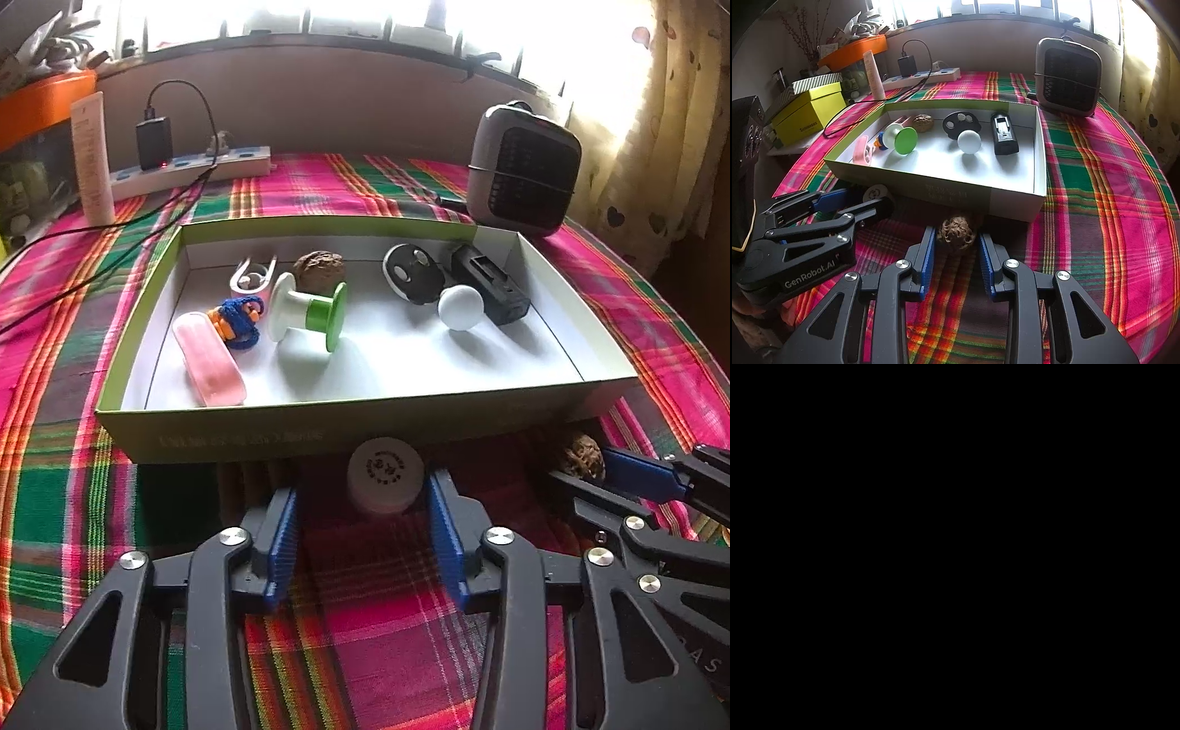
1. How much is the distance from the spot at pixel (934, 268) to the brown walnut at (956, 234) (m)? Digits only.
0.036
2. Camera-to-brown walnut at (956, 234) range (m)? Digits only.
0.104
3. Does the camera see the jar at (876, 193) from a shorter distance than the spot at pixel (934, 268)?
no
4. Checking: how far is the spot at pixel (921, 138) from my camera right now (m)? Digits only.
0.219
5. Work out how far the spot at pixel (1097, 164) is from the camera's viewpoint. [m] Digits only.
0.155
